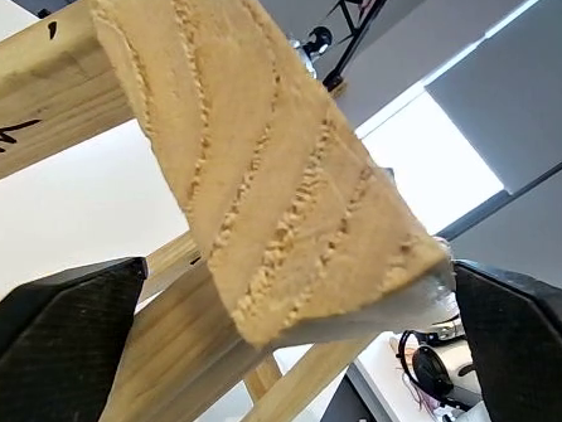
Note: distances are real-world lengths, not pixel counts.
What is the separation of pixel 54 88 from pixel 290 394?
14.6 centimetres

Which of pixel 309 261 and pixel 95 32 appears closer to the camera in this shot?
pixel 309 261

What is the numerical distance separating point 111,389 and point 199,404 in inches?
0.82

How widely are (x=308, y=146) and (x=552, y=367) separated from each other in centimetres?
5.4

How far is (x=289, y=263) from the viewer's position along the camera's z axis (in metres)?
0.065

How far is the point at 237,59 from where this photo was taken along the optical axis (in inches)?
3.00

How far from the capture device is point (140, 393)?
86 millimetres

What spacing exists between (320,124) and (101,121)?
7.2 cm

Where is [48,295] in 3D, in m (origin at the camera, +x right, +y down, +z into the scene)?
(-0.040, 0.015, 0.068)

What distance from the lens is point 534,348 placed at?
0.060m

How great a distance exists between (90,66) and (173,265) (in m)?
0.103

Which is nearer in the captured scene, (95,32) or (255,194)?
(255,194)

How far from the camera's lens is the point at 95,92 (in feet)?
0.342

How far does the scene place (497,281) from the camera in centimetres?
7.4

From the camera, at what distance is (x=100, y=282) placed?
0.081 metres

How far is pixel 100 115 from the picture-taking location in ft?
0.363

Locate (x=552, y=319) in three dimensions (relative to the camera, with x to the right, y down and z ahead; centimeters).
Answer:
(4.4, 1.8, 5.8)

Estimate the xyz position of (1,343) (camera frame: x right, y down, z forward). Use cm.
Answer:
(-4.0, 1.9, 5.7)

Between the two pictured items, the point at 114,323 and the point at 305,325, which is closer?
the point at 305,325

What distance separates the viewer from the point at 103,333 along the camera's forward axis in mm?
81

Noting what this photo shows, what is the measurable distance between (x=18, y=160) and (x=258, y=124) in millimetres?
83
